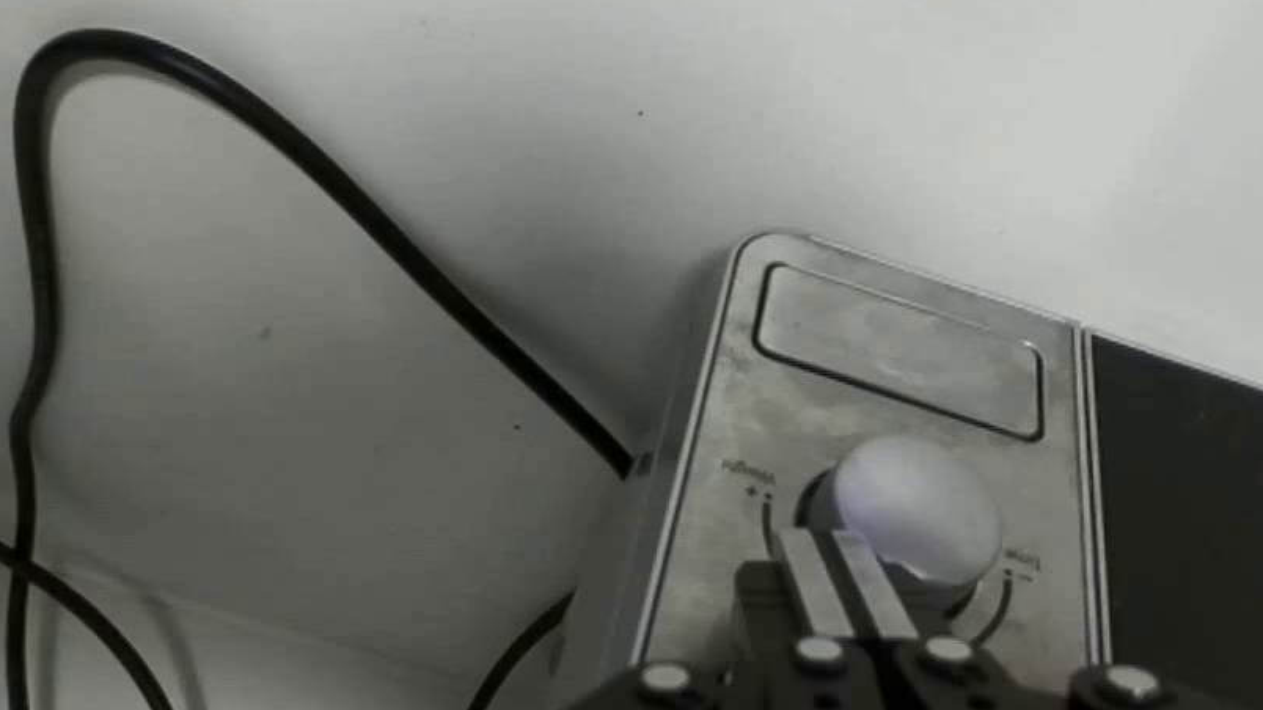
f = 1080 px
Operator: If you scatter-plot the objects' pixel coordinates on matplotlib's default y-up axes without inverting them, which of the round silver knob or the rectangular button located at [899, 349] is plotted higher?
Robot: the round silver knob
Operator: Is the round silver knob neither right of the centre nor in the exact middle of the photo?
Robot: no
